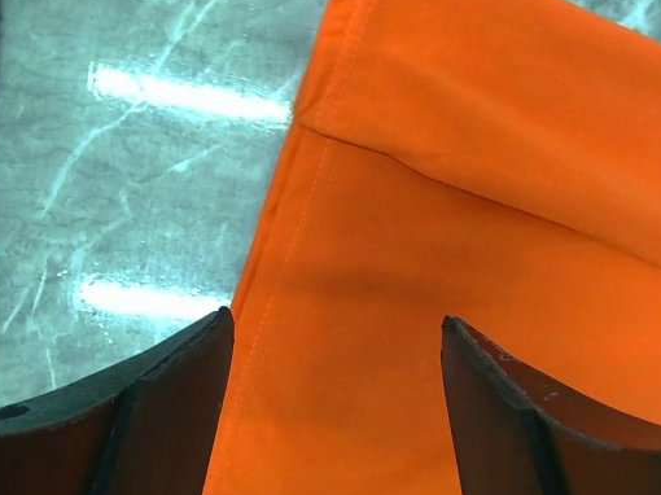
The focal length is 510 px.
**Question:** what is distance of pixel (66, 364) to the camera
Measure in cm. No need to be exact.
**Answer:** Approximately 23 centimeters.

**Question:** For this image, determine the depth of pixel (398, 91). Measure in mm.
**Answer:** Maybe 218 millimeters.

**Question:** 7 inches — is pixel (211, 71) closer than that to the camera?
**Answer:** no

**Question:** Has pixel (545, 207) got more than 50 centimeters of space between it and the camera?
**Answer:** no

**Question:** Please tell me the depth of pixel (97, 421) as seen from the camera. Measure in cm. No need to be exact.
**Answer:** Its depth is about 8 centimeters.

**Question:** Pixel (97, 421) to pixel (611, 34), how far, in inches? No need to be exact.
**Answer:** That's roughly 10 inches.

